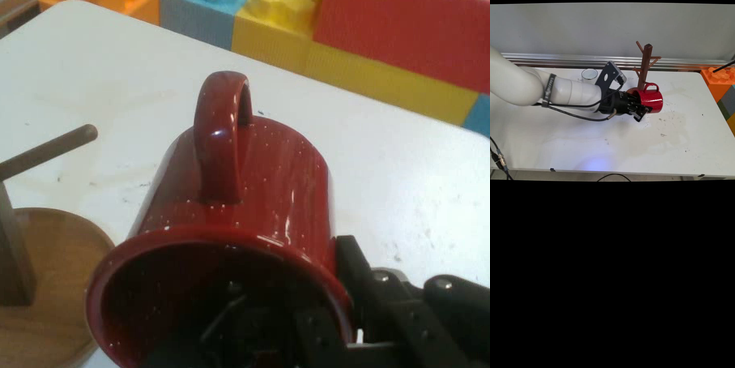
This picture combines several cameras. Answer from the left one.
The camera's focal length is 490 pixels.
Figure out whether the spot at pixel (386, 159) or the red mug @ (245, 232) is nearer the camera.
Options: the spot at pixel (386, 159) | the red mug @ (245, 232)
the red mug @ (245, 232)
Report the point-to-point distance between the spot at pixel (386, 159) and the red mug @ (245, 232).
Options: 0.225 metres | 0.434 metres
0.434 metres
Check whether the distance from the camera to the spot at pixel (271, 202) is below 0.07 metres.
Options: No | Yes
No
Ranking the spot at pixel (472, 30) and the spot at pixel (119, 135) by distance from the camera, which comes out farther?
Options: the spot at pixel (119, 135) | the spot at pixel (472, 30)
the spot at pixel (472, 30)
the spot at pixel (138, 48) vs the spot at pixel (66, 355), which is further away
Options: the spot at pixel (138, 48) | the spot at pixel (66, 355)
the spot at pixel (138, 48)
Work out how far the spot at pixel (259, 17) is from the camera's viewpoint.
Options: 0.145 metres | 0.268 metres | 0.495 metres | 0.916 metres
0.916 metres
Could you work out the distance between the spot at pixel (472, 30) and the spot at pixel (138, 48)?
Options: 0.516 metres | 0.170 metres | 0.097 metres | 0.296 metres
0.516 metres
